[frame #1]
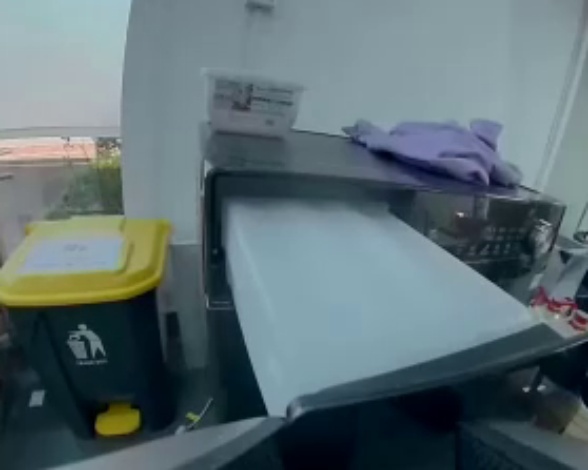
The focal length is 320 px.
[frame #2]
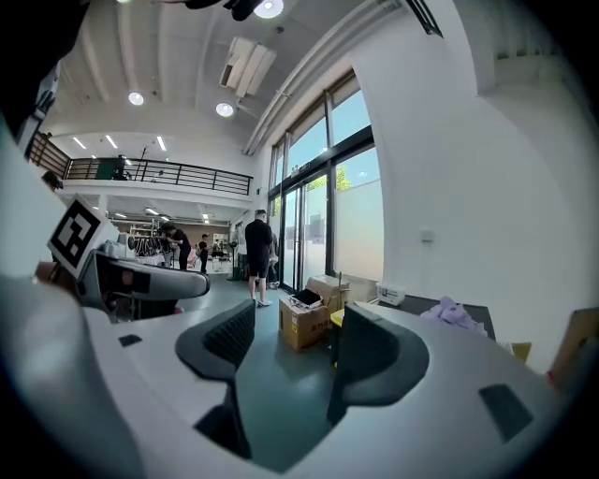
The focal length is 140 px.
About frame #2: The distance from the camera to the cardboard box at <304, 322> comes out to 123 cm.
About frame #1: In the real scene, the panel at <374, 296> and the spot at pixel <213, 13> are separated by 103 cm, point to point.
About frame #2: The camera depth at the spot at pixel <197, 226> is 493 cm.
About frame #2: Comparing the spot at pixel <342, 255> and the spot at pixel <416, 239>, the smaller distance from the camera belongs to the spot at pixel <416, 239>.
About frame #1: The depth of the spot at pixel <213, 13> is 86 cm.
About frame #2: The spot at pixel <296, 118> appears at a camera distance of 316 cm.
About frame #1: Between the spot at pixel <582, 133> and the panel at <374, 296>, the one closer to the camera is the panel at <374, 296>.
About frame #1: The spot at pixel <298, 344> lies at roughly 12 cm from the camera.
